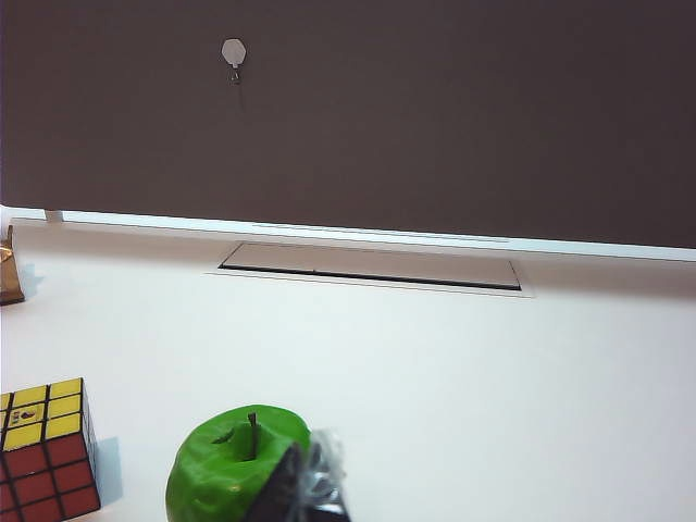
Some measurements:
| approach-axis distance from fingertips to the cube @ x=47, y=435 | 4 in |
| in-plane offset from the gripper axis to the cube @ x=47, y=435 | 6 in to the left, then 5 in down |
